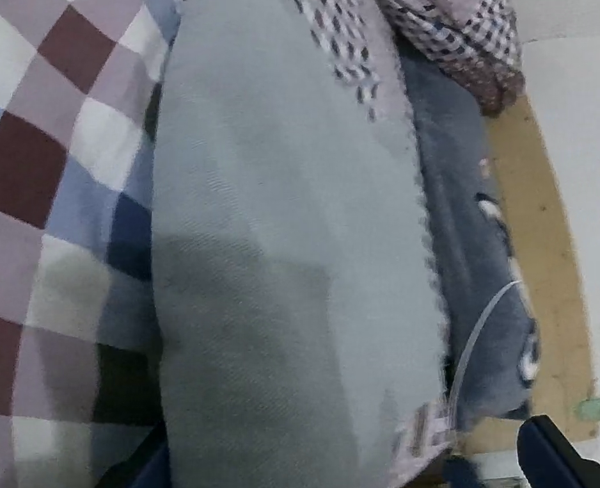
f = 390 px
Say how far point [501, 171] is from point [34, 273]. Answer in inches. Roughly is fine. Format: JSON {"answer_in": 50}
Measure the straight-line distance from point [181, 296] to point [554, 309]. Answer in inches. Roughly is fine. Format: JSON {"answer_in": 43}
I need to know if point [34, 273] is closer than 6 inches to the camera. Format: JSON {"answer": true}
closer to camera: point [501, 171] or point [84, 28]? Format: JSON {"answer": "point [84, 28]"}
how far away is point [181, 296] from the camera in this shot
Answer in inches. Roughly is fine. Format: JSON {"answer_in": 4}
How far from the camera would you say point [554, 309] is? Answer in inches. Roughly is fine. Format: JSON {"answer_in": 36}
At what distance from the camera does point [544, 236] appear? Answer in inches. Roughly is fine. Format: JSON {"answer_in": 39}
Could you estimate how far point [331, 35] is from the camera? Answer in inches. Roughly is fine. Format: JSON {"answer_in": 16}
